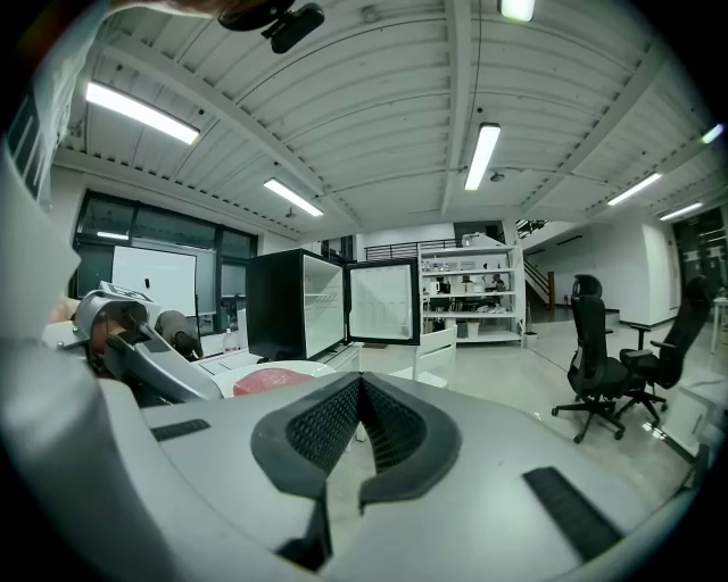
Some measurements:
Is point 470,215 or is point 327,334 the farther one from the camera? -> Point 470,215.
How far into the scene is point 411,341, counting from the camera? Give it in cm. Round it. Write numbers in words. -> Eighty-four centimetres.
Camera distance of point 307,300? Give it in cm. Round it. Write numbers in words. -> One hundred two centimetres.
